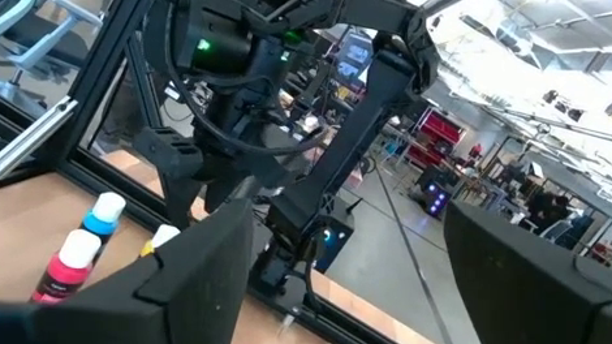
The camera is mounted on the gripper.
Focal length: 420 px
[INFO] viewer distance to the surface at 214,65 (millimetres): 340
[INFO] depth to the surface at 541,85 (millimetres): 4834
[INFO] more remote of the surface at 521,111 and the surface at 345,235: surface at 521,111
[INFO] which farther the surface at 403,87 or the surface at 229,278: surface at 403,87
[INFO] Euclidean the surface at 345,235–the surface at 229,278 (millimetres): 2326
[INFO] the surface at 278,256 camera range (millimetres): 617
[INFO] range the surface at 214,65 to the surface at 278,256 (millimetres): 347
